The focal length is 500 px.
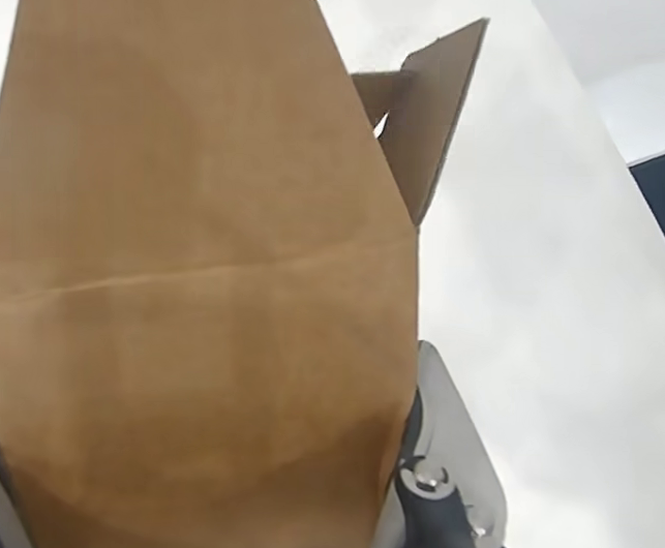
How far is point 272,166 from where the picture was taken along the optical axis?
7.7 cm

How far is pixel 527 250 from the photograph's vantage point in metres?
0.38

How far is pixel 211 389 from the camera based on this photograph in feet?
0.26

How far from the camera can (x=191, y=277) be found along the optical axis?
0.07 meters

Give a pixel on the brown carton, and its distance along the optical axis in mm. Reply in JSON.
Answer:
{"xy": [192, 259], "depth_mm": 74}

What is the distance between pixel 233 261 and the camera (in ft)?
0.25

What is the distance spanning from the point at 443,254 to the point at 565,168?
111 millimetres

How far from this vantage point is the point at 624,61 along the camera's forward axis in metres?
1.16

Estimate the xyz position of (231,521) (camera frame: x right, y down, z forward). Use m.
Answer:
(-0.019, 0.048, 0.090)

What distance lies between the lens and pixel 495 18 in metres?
0.45

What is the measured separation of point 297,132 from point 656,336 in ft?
1.17

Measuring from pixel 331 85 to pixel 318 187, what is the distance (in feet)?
0.05

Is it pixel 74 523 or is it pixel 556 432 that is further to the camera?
pixel 556 432

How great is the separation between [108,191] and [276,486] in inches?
2.40

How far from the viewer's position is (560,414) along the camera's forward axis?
1.103ft

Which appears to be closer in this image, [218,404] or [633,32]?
[218,404]

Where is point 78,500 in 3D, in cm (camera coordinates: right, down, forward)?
(-4.5, 4.0, 7.8)

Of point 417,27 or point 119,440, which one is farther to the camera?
point 417,27
